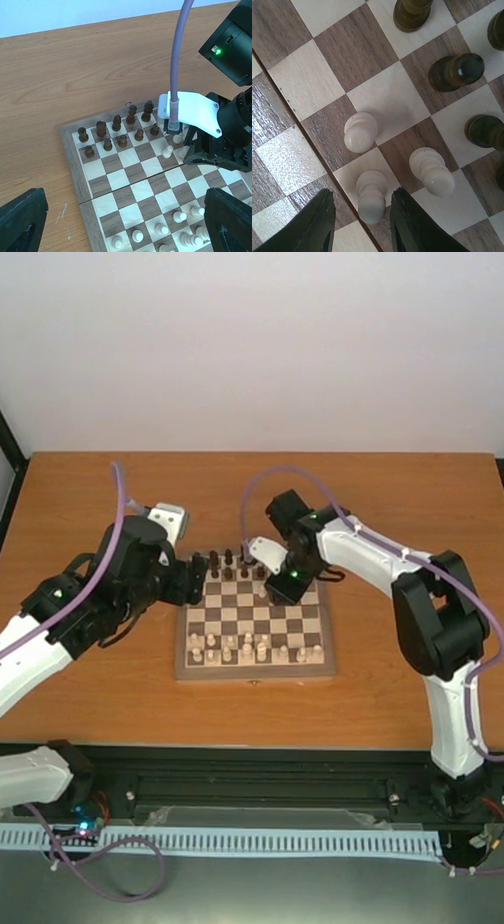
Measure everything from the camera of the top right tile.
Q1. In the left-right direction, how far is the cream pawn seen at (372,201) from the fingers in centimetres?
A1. Right 0.4 centimeters.

